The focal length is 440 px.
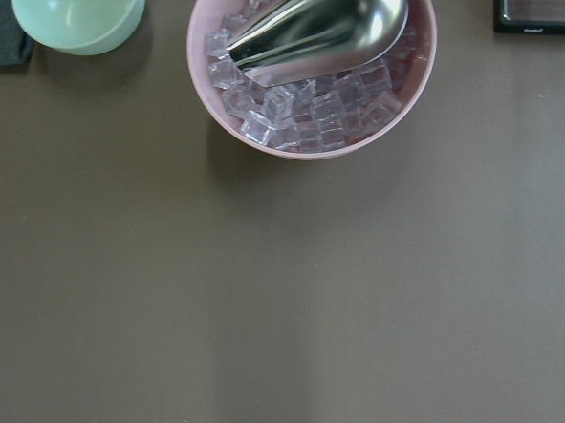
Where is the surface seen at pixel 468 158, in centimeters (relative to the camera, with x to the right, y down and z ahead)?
(17.7, -5.0, 42.4)

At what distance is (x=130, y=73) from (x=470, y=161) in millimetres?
357

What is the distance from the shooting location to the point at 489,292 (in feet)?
1.338

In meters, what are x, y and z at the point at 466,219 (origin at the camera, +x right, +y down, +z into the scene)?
(0.172, 0.007, 0.417)

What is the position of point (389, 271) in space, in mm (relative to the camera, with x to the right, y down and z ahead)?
(101, 57, 418)

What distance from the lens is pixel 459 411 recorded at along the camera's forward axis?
1.305 ft

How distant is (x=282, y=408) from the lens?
41.1 centimetres

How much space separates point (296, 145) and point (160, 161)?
5.96 inches

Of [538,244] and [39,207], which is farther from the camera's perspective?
[39,207]

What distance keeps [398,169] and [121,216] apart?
0.916 ft

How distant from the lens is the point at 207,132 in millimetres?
449

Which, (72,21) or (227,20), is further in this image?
(72,21)

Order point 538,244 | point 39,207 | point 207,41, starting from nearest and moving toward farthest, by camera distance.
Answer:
point 207,41, point 538,244, point 39,207

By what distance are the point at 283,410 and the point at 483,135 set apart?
0.321 metres

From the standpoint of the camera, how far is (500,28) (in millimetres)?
430

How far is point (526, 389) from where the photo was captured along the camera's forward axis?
1.297 ft

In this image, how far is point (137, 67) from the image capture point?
465 millimetres

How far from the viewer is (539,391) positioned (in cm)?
39.4

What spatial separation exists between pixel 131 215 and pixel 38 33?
0.213 m

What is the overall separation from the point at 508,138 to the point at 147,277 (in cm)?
37.3

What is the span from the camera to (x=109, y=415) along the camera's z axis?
1.390ft

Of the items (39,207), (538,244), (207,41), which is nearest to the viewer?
(207,41)

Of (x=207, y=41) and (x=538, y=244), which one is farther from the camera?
(x=538, y=244)
